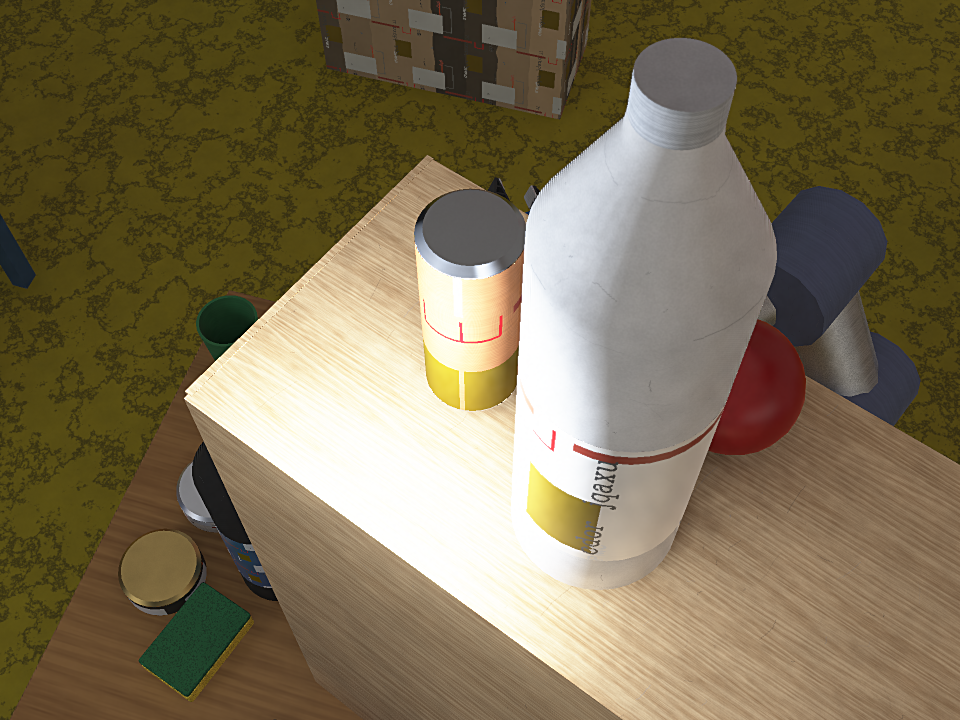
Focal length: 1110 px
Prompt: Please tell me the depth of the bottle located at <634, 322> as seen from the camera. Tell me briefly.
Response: Close to 36.4 cm.

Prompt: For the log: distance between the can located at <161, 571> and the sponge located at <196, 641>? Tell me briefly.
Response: Roughly 8.3 cm in a straight line.

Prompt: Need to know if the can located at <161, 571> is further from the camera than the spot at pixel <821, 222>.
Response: yes

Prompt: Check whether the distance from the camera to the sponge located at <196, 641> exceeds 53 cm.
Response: yes

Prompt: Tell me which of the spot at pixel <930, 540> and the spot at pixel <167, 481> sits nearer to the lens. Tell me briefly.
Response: I'd say the spot at pixel <930, 540>.

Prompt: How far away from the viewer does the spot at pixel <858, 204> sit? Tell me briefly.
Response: Estimated at 94.2 cm.

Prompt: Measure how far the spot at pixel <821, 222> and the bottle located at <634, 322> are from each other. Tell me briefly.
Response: approx 62.3 cm

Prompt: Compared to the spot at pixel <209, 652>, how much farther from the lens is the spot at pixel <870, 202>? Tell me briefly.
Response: 151.0 cm more distance.

